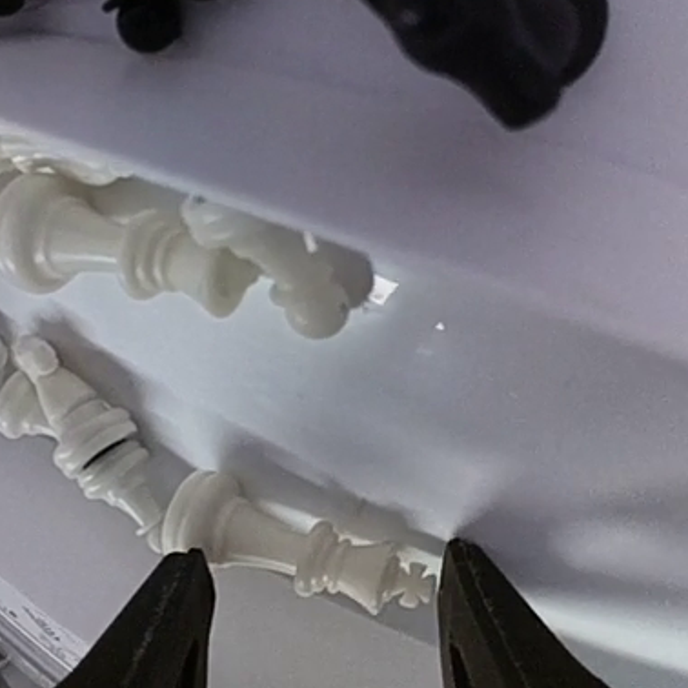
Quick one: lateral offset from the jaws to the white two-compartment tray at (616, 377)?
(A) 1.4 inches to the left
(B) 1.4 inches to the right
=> B
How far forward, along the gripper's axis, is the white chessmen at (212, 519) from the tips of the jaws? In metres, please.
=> 0.011 metres
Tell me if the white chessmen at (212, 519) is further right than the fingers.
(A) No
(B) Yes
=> A
